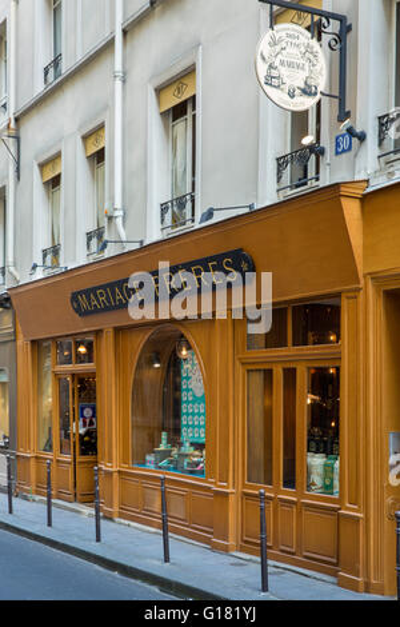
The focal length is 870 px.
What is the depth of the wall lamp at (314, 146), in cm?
889.1
